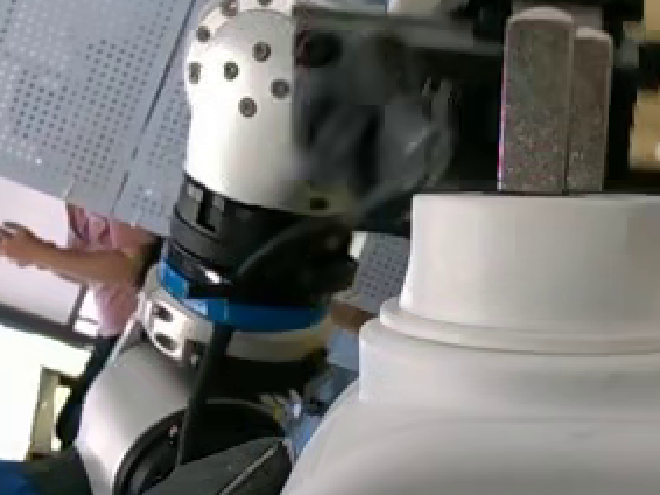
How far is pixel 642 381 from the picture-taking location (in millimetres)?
74

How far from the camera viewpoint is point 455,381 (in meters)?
0.077

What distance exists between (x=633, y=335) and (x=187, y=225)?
255 millimetres

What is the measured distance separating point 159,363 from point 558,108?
0.869ft

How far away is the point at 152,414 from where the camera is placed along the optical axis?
1.029 feet

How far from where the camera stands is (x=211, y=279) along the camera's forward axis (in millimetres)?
316

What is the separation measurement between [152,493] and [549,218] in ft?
0.143

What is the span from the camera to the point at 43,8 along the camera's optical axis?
4.667ft

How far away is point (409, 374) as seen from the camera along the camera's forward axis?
0.261ft

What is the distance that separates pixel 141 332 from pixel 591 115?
27.8 cm

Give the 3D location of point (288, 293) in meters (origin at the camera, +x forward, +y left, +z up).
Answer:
(0.319, 0.014, -0.016)

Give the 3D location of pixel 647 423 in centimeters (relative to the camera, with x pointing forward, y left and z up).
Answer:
(7.2, -2.6, -1.4)

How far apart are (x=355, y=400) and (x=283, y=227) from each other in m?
0.223

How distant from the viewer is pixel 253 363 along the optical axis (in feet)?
1.061

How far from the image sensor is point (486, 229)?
0.077 metres

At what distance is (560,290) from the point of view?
7.6 cm

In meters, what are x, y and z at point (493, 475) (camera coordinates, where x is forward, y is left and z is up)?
(0.070, -0.013, -0.018)

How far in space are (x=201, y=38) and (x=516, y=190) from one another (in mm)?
235
